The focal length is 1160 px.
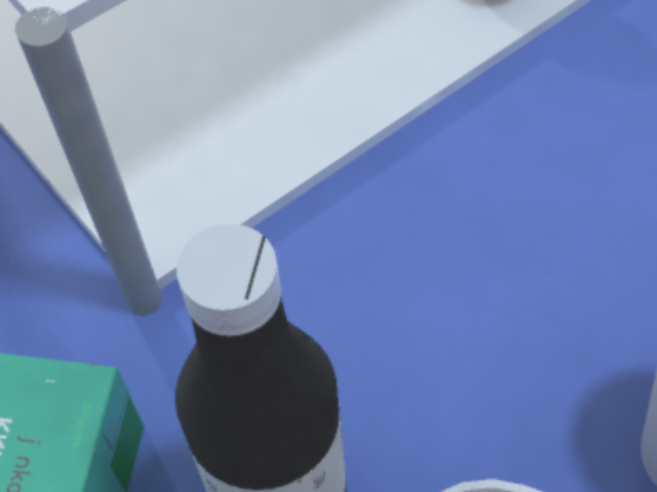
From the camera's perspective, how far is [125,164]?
64.6 cm

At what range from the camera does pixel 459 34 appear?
2.247ft

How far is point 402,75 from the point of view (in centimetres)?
67.0

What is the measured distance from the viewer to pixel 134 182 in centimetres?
63.9

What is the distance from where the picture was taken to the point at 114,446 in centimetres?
52.6

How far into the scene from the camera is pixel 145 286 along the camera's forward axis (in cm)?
58.5

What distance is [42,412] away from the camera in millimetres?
507
